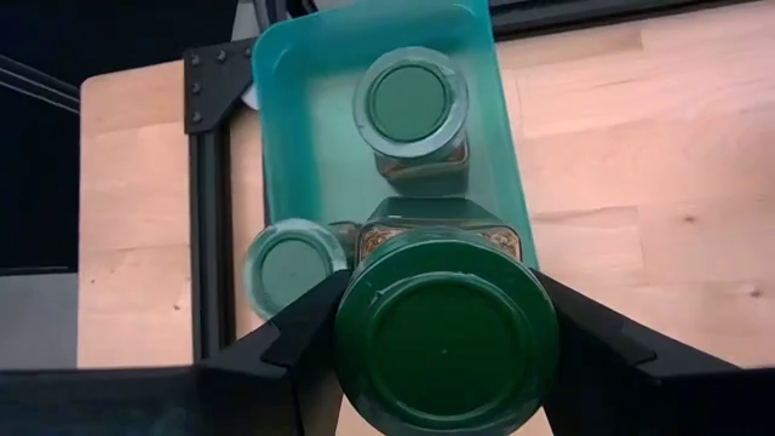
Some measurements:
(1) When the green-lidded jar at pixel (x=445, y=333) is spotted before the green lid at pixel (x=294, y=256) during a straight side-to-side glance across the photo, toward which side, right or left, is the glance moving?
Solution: left
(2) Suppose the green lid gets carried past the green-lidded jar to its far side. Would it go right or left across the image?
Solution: right
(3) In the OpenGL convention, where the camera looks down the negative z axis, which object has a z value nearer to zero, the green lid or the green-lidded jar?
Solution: the green-lidded jar
